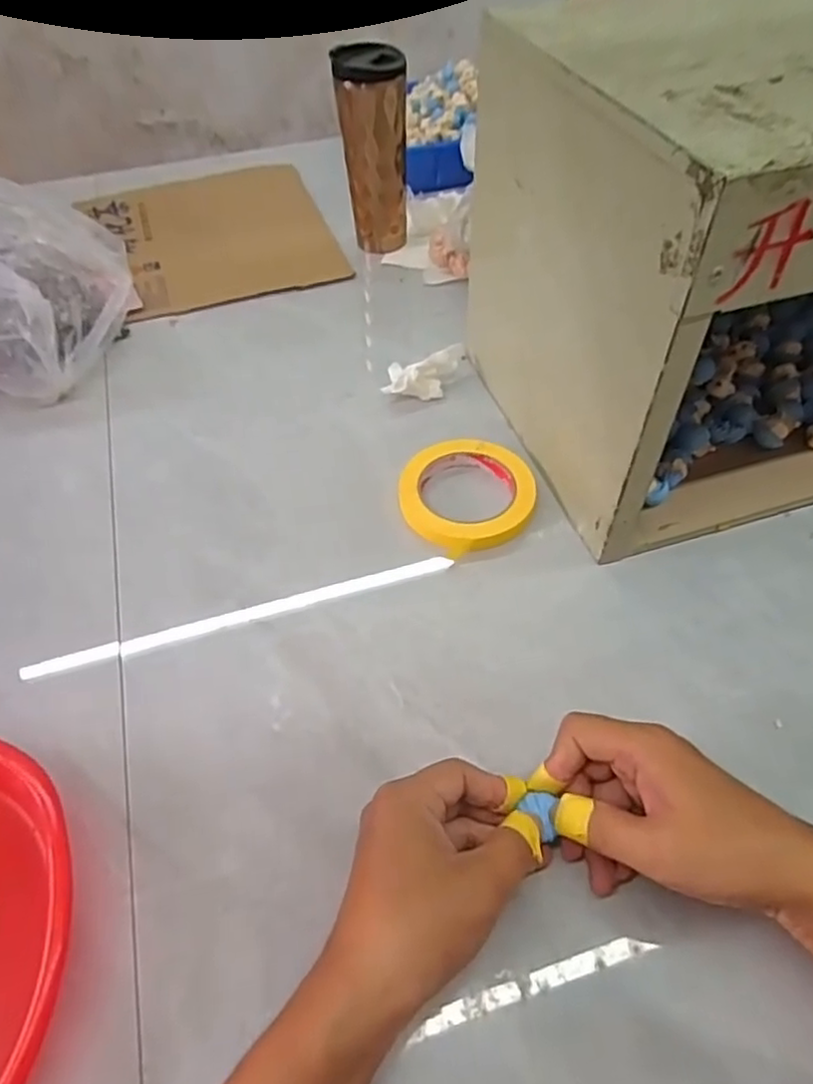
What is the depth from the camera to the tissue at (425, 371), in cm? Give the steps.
Opposite edges: (382, 389), (460, 364)
True size across the view ≈ 7.8 cm
Size in the image = √((460 - 382)² + (389 - 364)²) = 82 px
Focal length ≈ 670 px
Distance = focal length · true size / size in the image = 670 · 7.8 / 82 = 63.7 cm
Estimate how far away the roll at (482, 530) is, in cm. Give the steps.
Opposite edges: (397, 499), (537, 499)
True size across the view ≈ 11.4 cm
Size in the image = 537 - 397 = 140 px
Distance = focal length · true size / size in the image = 670 · 11.4 / 140 = 54.6 cm
